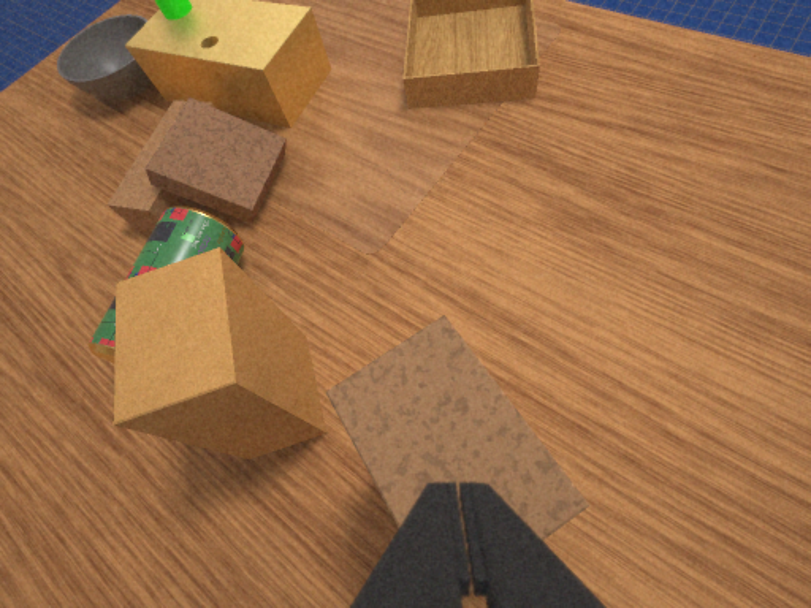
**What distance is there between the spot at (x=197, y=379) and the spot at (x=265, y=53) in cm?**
33.5 centimeters.

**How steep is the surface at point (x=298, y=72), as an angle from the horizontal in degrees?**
90°.

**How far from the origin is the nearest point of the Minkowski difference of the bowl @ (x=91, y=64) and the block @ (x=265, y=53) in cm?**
0.8 centimeters.

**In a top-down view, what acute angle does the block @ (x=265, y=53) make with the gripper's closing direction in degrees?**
23°.

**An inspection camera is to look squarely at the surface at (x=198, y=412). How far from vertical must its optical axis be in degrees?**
90°.

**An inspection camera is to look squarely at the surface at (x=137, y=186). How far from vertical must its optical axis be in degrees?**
0°.

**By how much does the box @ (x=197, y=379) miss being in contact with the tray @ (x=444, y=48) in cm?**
25.1 centimeters.

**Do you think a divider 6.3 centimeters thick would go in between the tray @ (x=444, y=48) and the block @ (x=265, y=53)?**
Yep.

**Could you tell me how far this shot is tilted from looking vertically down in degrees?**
27°.

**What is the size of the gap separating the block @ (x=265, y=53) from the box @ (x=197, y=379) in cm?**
23.5 centimeters.

